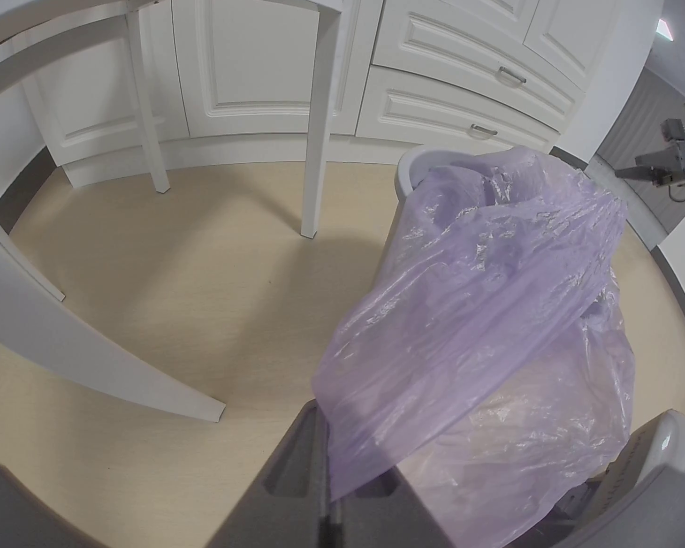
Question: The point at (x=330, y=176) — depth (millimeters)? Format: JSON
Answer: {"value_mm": 591}

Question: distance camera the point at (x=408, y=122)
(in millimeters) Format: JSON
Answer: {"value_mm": 566}

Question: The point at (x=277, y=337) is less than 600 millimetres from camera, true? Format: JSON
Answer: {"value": true}

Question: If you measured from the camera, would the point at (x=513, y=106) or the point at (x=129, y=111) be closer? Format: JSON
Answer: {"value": "point at (x=129, y=111)"}

